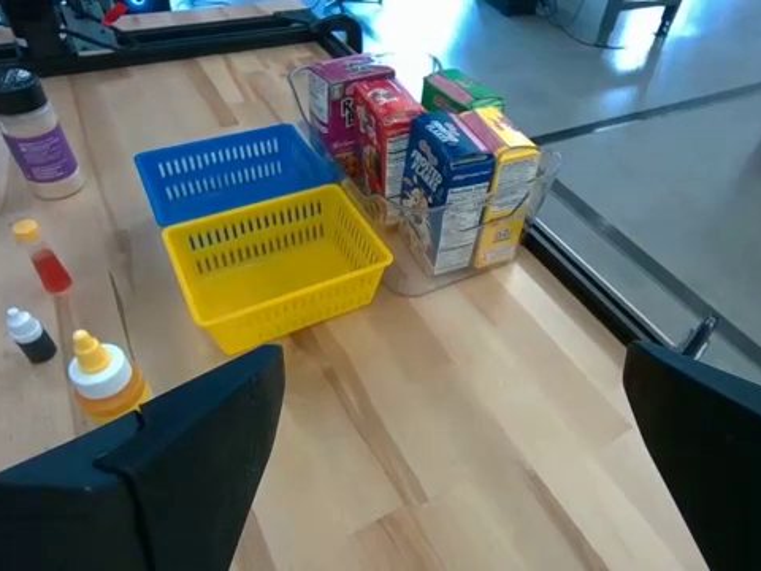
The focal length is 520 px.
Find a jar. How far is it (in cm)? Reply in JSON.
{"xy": [11, 88], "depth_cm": 42.9}
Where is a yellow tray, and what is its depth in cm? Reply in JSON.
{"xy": [279, 260], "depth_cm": 46.8}
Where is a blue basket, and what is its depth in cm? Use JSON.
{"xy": [222, 173], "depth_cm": 51.5}
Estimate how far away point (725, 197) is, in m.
2.175
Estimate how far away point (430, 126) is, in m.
0.408
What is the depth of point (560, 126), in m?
2.476
